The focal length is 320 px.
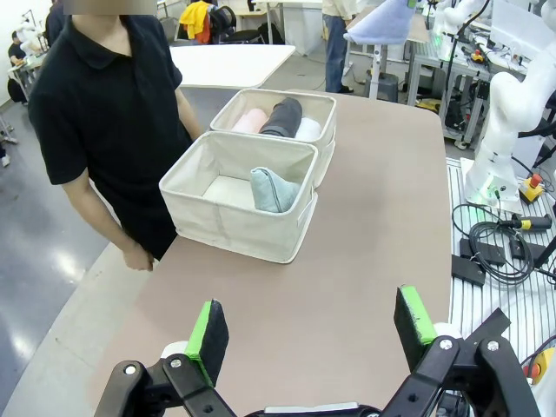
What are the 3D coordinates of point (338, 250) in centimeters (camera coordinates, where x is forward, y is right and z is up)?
(67.5, 14.7, -7.7)

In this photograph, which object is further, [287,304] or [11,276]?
[11,276]

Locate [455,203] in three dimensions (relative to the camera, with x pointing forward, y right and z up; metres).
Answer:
(0.970, 0.643, 0.040)

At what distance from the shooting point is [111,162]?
1.997 ft

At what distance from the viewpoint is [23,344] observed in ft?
3.888

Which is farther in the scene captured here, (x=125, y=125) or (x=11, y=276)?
(x=11, y=276)

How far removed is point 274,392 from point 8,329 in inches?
66.34

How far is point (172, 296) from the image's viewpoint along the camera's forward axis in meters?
0.562

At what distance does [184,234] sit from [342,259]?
0.344 metres

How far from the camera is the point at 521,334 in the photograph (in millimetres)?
623

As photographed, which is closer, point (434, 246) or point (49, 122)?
point (49, 122)

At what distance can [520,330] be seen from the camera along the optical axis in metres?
0.630

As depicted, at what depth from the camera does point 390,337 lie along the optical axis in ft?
1.748

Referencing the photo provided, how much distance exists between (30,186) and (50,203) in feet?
1.303

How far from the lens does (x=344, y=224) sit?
0.729 m

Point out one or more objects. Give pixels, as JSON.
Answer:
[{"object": "pink roll", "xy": [250, 122]}, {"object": "white roll", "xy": [307, 129]}]

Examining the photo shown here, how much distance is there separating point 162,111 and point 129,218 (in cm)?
29.2

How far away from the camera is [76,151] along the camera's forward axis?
0.533 metres
